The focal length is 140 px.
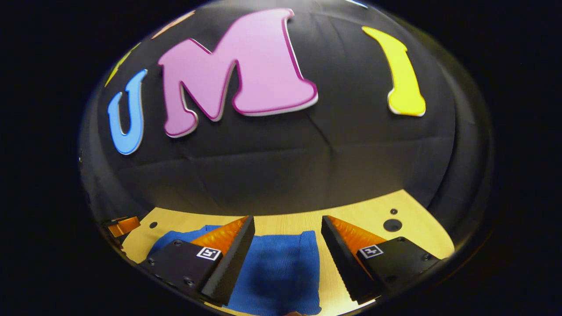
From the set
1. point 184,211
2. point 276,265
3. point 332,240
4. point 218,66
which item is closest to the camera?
point 332,240

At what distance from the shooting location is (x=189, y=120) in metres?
0.24

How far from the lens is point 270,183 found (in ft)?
1.09

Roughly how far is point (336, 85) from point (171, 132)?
0.38 metres

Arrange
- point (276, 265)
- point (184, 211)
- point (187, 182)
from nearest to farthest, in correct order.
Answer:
point (276, 265)
point (187, 182)
point (184, 211)

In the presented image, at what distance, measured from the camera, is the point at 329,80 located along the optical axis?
208mm

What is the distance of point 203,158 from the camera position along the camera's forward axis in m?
0.30

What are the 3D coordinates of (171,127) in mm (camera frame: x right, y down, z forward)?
(-266, -94, 249)

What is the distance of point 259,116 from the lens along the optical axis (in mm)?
247

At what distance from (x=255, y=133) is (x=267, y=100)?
0.08m

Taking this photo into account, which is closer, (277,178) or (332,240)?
(332,240)

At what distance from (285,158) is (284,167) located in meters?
0.03

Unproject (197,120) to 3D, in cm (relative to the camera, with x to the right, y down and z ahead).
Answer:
(-18.0, -10.0, 24.6)

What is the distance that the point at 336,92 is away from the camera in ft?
0.72

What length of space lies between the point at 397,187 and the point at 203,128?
0.59 m

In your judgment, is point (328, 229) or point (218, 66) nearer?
point (328, 229)

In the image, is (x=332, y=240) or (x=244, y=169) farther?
(x=244, y=169)

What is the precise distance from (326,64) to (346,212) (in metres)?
0.42

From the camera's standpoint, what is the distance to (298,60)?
0.619ft

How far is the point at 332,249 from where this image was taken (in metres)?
0.09

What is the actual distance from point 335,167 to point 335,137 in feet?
0.27

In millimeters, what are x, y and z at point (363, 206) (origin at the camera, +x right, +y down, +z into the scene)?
(250, 157, 356)

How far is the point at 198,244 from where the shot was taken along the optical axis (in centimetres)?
7.3
